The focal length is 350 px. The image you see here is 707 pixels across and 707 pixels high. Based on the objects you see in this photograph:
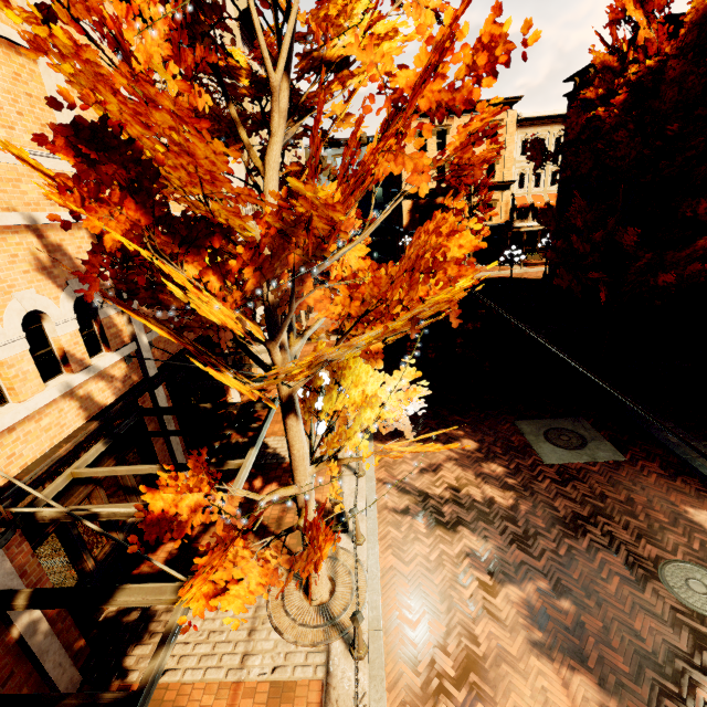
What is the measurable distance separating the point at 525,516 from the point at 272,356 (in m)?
6.90

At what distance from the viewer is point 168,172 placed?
246 centimetres

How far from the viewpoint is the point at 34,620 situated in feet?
15.8

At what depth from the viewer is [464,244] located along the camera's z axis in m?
3.98

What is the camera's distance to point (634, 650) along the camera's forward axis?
5.35 meters

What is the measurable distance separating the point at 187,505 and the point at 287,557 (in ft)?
4.39

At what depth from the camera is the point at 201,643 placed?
19.0ft

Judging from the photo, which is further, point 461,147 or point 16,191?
point 16,191

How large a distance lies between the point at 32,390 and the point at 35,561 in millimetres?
2438

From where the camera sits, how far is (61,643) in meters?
5.34

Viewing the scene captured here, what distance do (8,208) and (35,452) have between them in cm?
351

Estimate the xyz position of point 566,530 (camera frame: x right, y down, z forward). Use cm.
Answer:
(441, 368, 734)

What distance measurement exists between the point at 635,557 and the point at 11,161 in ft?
40.4

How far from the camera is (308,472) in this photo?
17.0 ft

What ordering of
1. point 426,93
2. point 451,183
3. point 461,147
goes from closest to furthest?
point 426,93 < point 461,147 < point 451,183

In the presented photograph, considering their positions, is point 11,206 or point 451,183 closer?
point 11,206

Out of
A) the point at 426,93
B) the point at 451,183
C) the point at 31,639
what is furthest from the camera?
the point at 451,183

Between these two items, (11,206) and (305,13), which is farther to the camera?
(11,206)

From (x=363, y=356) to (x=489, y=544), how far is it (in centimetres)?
567

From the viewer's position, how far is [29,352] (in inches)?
203

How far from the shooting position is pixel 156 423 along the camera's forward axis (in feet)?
26.3

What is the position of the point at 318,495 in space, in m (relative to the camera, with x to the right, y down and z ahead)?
(-0.85, 3.49, 8.68)

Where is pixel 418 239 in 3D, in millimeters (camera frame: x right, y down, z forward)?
(550, -973, 3008)
